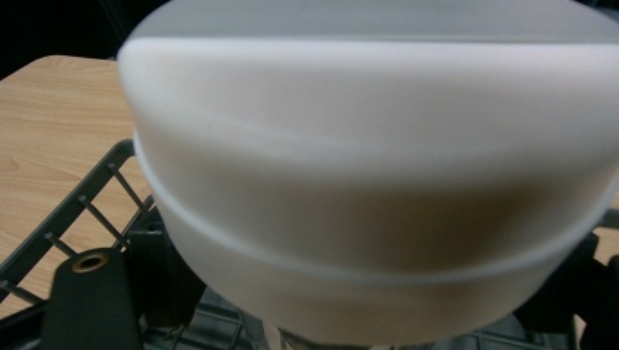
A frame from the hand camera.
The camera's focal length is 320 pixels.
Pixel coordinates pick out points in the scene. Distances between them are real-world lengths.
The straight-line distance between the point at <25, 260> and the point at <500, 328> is 21.9 centimeters.
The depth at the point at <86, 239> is 24.2 centimeters.
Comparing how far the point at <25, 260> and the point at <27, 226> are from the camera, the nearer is the point at <25, 260>.
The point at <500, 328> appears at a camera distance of 16.8 centimeters.
